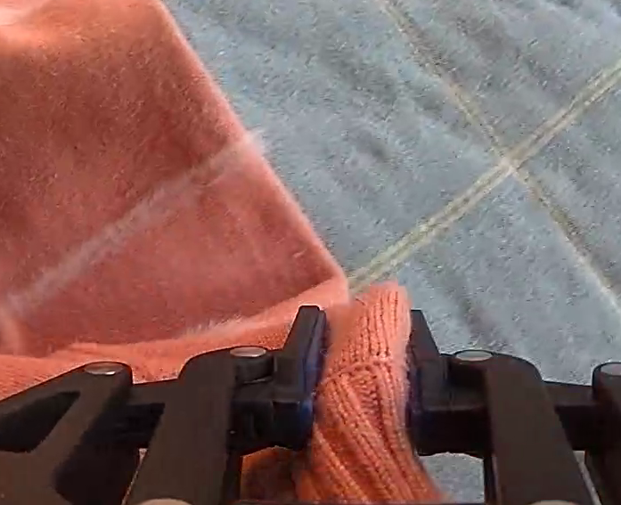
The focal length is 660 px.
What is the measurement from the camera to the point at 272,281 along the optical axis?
25.0cm

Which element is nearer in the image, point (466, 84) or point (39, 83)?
point (39, 83)

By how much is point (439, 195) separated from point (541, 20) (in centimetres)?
10.3

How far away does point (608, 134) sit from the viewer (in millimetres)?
274

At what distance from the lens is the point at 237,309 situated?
0.247 m

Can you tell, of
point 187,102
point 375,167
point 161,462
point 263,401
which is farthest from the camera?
point 375,167

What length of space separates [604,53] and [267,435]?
0.263 meters

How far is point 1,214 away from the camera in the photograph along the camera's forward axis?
0.827 feet

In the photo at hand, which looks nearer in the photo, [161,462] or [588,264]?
[161,462]

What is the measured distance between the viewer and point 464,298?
0.848 ft

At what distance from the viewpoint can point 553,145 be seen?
10.76 inches

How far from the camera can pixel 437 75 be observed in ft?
0.917

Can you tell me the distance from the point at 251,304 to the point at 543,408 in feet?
0.570

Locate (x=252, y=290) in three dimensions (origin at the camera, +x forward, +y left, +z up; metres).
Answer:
(0.249, 0.022, -0.014)

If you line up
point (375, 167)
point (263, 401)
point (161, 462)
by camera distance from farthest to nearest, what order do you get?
point (375, 167), point (263, 401), point (161, 462)

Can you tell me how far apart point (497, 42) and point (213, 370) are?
23.9cm

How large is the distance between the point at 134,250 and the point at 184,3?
11.6 centimetres

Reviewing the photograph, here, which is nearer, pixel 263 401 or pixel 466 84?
pixel 263 401

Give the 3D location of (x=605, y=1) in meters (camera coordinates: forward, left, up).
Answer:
(0.289, -0.146, 0.122)

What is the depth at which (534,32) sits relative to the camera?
0.284m

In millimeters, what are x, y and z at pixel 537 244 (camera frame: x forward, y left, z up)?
(264, -94, 2)

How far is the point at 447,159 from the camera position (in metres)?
0.271

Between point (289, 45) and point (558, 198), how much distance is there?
0.440 ft
